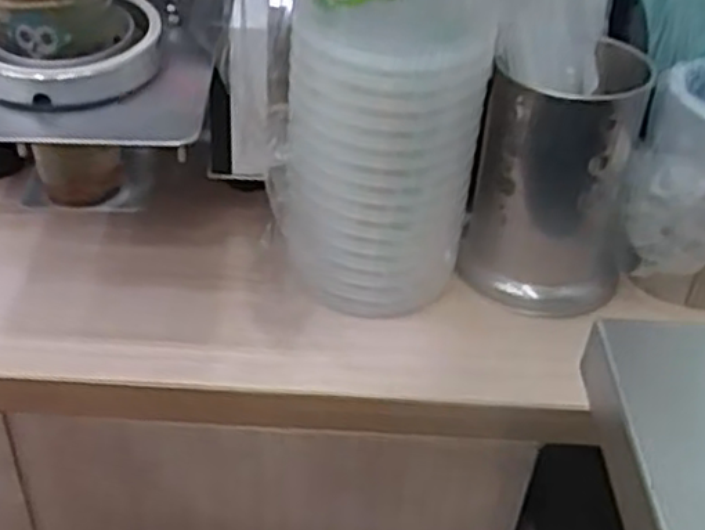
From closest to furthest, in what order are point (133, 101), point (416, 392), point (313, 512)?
1. point (133, 101)
2. point (416, 392)
3. point (313, 512)

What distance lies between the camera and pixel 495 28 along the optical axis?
1.792 feet

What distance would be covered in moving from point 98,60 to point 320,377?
236 mm

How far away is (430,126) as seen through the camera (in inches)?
21.99

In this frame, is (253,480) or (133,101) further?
(253,480)

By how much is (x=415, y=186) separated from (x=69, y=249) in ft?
0.87

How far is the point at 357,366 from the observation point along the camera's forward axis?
59.4cm

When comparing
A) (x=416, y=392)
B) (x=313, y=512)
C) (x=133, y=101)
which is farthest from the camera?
(x=313, y=512)

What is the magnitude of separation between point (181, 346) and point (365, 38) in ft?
0.75

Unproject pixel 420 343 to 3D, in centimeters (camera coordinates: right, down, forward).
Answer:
(4.5, 5.2, 60.9)

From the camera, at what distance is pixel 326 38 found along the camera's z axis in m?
0.54

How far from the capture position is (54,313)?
0.61 metres

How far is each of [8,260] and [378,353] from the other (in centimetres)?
27.8

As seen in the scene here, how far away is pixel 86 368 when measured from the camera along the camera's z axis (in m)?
0.57

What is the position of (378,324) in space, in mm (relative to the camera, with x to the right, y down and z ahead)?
(17, 41, 627)

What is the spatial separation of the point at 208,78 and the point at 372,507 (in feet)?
1.05

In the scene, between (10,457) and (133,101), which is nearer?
(133,101)

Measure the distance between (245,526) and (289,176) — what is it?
0.855 ft

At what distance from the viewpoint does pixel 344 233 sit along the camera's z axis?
59.7 centimetres

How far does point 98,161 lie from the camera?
24.20 inches

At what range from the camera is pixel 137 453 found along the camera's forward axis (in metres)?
0.61

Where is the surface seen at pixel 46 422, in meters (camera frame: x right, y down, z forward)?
(-0.203, 0.105, 0.594)

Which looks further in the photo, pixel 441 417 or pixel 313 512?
pixel 313 512
